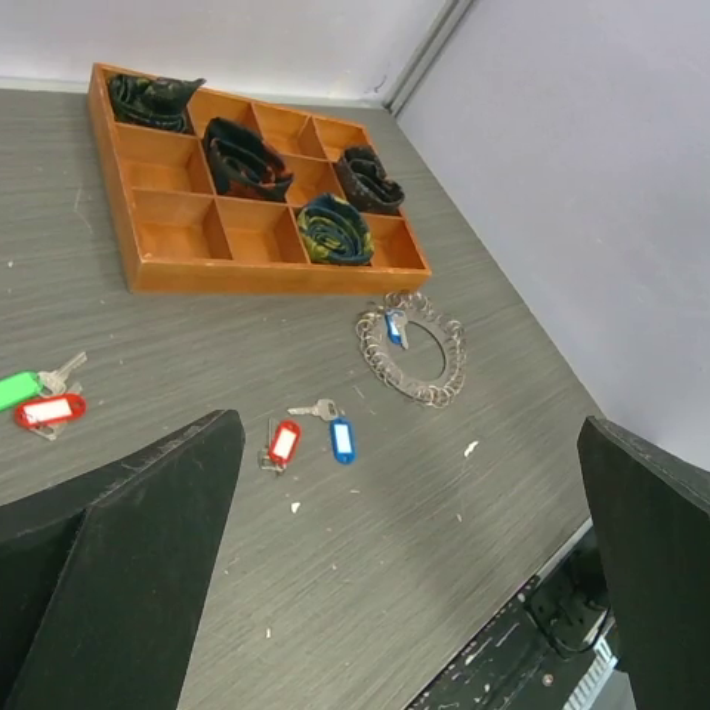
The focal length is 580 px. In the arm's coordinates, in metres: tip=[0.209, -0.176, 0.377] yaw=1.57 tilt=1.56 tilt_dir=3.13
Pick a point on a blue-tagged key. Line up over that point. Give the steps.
Blue-tagged key: pixel (343, 437)
Where the gripper would land: (130, 665)
Offset right in the image ~ 0.140 m
Offset up in the image ~ 0.221 m
Image right, in the arm's axes = (cos(yaw), sin(yaw)) = (cos(1.57), sin(1.57)) = (0.001, 1.000)
Image up, in the arm's axes = (-sin(yaw), cos(yaw)) = (-1.000, 0.001)
Move = offset right * image right + offset up * image up = 0.140 * (0.001, 1.000) + 0.221 * (-1.000, 0.001) = (-0.221, 0.140) m
New position = tip + move = (0.209, -0.176) + (-0.221, 0.140) = (-0.012, -0.036) m
Length of the move = sqrt((-0.221)**2 + 0.140**2) = 0.262 m
Lined up before moving (within 0.02 m)? 0.262 >= 0.02, so no
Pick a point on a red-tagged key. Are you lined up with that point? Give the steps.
Red-tagged key: pixel (37, 413)
Where the gripper would land: (130, 665)
Offset right in the image ~ -0.116 m
Offset up in the image ~ 0.159 m
Image right, in the arm's axes = (cos(yaw), sin(yaw)) = (cos(1.57), sin(1.57)) = (0.001, 1.000)
Image up, in the arm's axes = (-sin(yaw), cos(yaw)) = (-1.000, 0.001)
Move = offset right * image right + offset up * image up = -0.116 * (0.001, 1.000) + 0.159 * (-1.000, 0.001) = (-0.159, -0.116) m
New position = tip + move = (0.209, -0.176) + (-0.159, -0.116) = (0.050, -0.292) m
Length of the move = sqrt((-0.159)**2 + (-0.116)**2) = 0.197 m
Lined up (within 0.02 m)? 0.197 >= 0.02, so no
